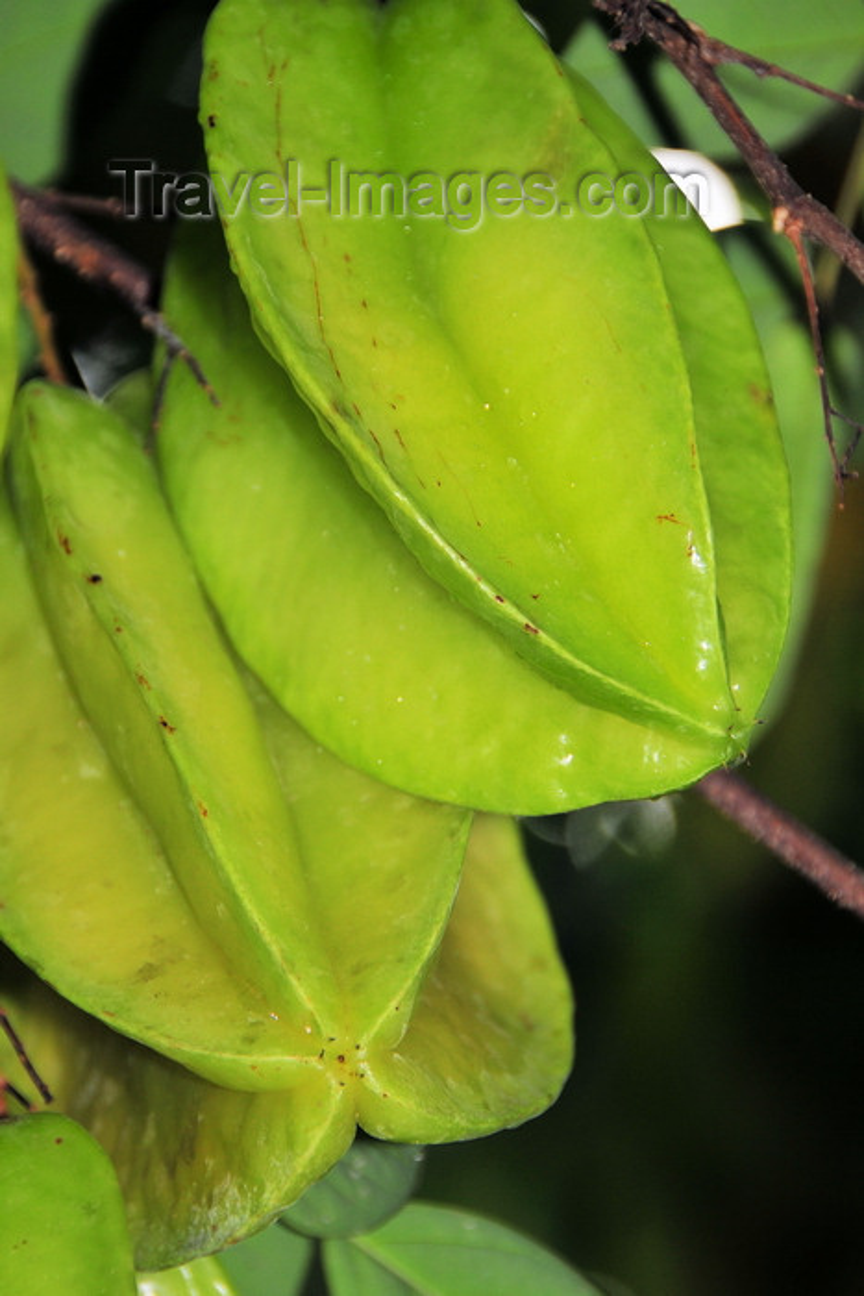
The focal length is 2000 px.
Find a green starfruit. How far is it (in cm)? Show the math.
Pixel: (367, 595)
Edges: (167, 273), (561, 806)
Size in pixels = √((561 - 167)² + (806 - 273)²) = 663 px
Real size ≈ 7.9 cm
Distance from the camera = focal length · real size / size in pixels = 2000 · 7.9 / 663 = 23.8 cm
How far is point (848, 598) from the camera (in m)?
0.344
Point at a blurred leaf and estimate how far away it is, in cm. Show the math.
Pixel: (357, 1191)
Edges: (293, 1228), (422, 1150)
Size in pixels = √((422 - 293)² + (1228 - 1150)²) = 151 px
Real size ≈ 2.1 cm
Distance from the camera = focal length · real size / size in pixels = 2000 · 2.1 / 151 = 27.8 cm
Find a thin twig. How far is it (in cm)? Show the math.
Pixel: (98, 265)
Edges: (12, 184), (217, 400)
Size in pixels = √((217 - 12)² + (400 - 184)²) = 298 px
Real size ≈ 3.9 cm
Distance from the camera = focal length · real size / size in pixels = 2000 · 3.9 / 298 = 26.2 cm
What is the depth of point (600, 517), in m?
0.221
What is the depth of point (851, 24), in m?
0.279
